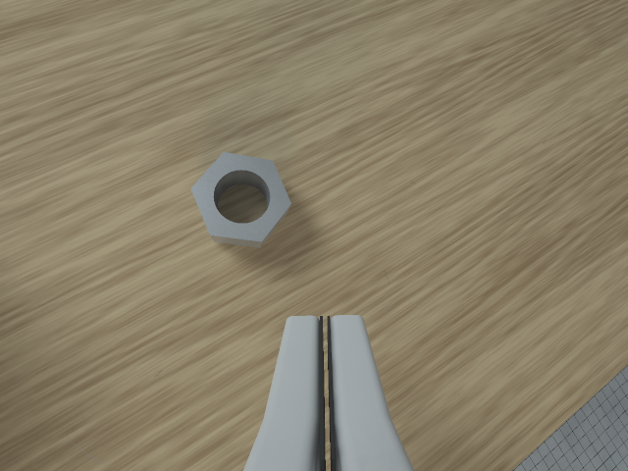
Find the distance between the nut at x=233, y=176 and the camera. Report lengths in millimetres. Around 132 mm
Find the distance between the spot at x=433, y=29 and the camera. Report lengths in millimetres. Around 177 mm
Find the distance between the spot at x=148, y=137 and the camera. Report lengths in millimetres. Around 141 mm
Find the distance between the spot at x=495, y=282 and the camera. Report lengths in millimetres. Around 159 mm
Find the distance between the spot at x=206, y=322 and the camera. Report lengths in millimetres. Around 133 mm
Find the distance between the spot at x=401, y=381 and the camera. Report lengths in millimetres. Around 143 mm
